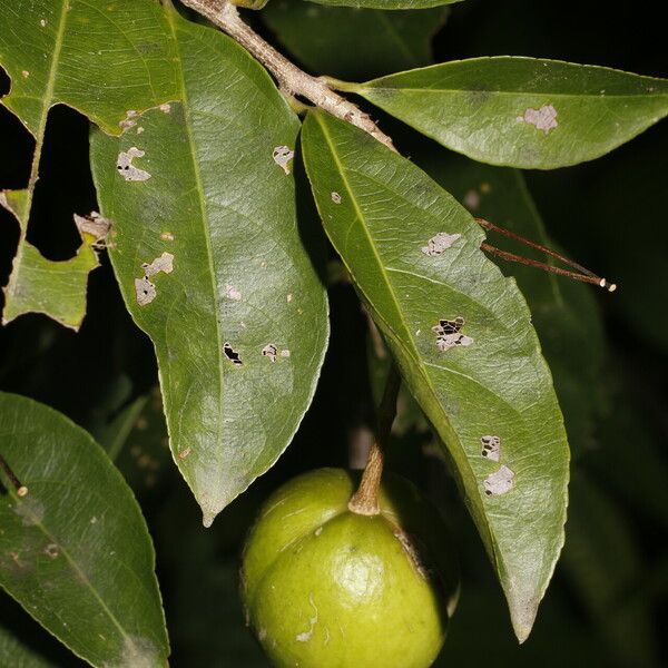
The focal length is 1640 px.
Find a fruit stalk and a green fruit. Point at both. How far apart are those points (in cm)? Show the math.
Fruit stalk: pixel (375, 451), depth ~ 23.5 cm
Green fruit: pixel (349, 576), depth ~ 22.3 cm
Difference across the image ~ 1.7 cm
Depth difference = 23.5 - 22.3 = 1.2 cm
Straight-line distance = sqrt(difference across the image**2 + depth difference**2) = sqrt(1.7**2 + 1.2**2) = 2.1 cm
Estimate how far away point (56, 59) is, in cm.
20.6
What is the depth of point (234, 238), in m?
0.21
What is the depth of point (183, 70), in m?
0.21
